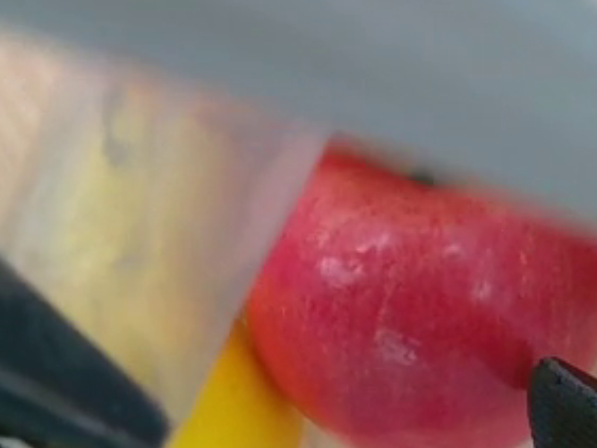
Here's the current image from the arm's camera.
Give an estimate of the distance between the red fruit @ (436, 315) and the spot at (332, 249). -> Roughly 25 mm.
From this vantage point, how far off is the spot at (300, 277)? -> Approximately 174 mm.
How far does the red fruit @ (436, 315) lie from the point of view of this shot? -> 164 mm from the camera.
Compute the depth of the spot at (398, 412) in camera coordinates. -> Roughly 168 mm from the viewpoint.
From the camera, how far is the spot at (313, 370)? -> Around 174 mm.
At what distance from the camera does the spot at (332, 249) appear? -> I'd estimate 171 mm.
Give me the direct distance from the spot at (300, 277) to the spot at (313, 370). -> Around 20 mm, point to point.
